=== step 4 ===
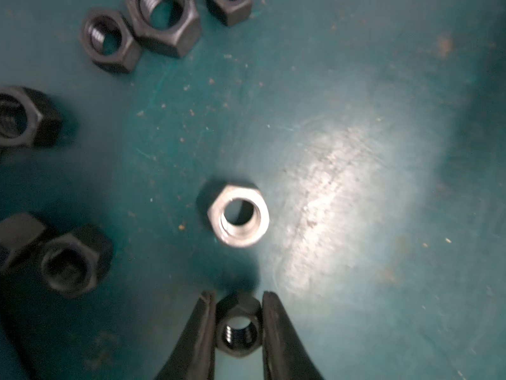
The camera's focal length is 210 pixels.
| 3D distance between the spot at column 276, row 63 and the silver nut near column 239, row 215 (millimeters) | 62 |
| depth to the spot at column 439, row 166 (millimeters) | 105 |
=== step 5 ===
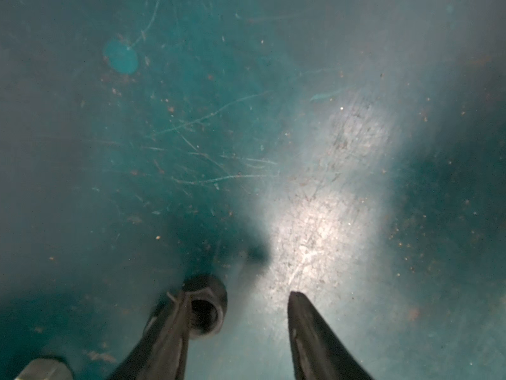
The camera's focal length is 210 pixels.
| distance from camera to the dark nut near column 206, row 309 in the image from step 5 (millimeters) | 105 |
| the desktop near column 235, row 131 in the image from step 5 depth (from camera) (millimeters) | 96 |
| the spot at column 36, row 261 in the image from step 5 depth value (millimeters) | 93 |
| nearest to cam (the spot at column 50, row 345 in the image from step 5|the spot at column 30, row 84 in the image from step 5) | spot at column 30, row 84 in the image from step 5 |
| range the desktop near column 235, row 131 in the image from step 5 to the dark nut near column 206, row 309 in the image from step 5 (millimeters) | 82 |
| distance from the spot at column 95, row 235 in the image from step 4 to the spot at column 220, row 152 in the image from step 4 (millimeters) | 63 |
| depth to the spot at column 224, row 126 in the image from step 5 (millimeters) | 95 |
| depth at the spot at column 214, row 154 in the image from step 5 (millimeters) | 97 |
